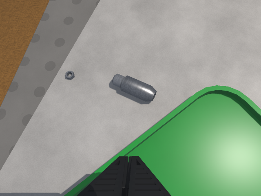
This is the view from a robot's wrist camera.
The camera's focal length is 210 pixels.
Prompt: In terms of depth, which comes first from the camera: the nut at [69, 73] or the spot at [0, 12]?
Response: nut at [69, 73]

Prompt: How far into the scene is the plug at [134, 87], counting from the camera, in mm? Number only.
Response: 239

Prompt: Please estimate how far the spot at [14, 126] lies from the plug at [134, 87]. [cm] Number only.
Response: 15.2

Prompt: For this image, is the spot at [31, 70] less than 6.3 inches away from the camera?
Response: no

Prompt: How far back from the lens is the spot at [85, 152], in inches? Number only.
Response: 9.4

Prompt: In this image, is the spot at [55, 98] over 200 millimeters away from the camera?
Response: yes

